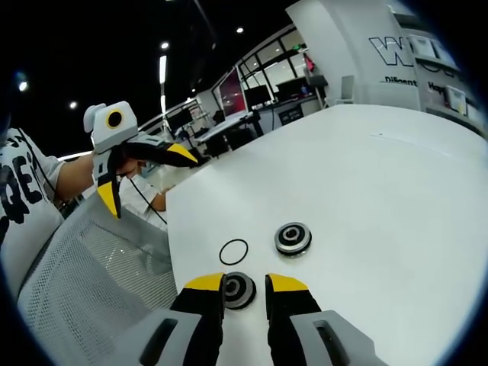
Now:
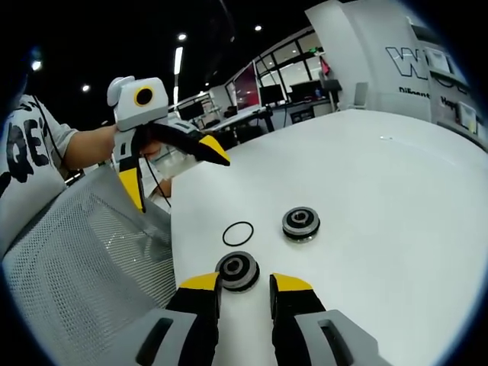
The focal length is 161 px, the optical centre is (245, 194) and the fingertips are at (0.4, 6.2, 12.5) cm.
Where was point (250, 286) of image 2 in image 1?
[248, 304]
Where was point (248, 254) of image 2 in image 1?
[244, 274]
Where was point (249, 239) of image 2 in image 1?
[245, 257]
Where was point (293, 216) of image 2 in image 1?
[285, 234]
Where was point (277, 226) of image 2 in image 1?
[270, 242]
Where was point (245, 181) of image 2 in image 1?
[238, 192]
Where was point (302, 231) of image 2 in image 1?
[294, 248]
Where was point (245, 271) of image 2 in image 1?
[242, 291]
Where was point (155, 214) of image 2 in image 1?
[151, 232]
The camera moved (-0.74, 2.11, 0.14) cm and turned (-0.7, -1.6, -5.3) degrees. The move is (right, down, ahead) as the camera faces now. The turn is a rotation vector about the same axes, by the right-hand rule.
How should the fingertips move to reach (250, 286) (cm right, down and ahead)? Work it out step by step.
In image 1: (248, 304)
Lens distortion: too large to triangulate
Estimated depth ≈ 13.0 cm
Right of the camera ≈ 0.4 cm
Down from the camera ≈ 8.4 cm
From the fingertips = (right, down, depth) - fingertips = (0.4, 8.4, 13.0) - (0.4, 6.2, 12.5) = (0.0, 2.2, 0.5) cm
Is that point where the fingertips would close? no
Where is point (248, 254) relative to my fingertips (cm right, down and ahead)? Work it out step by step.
In image 1: (244, 274)
Lens distortion: too large to triangulate
Estimated depth ≈ 15.2 cm
Right of the camera ≈ 0.2 cm
Down from the camera ≈ 5.9 cm
From the fingertips = (right, down, depth) - fingertips = (0.2, 5.9, 15.2) - (0.4, 6.2, 12.5) = (-0.2, -0.3, 2.7) cm
Is that point where the fingertips would close? no
